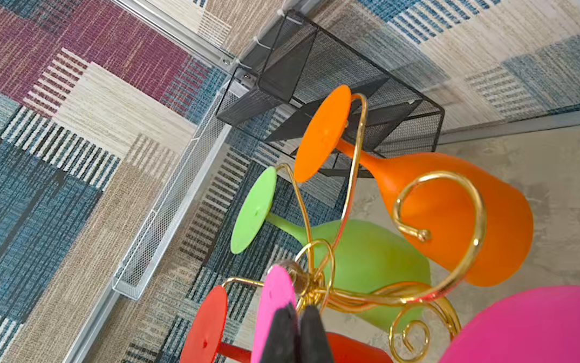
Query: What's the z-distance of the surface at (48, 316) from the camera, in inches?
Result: Close to 29.5 in.
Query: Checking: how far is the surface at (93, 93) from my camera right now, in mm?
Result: Depth: 768 mm.
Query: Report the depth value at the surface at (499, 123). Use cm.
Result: About 60.0 cm from the camera.
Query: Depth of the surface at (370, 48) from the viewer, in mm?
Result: Approximately 597 mm.
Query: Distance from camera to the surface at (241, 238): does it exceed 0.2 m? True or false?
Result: True
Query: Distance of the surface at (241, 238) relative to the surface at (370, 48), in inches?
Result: Roughly 16.4 in in a straight line.
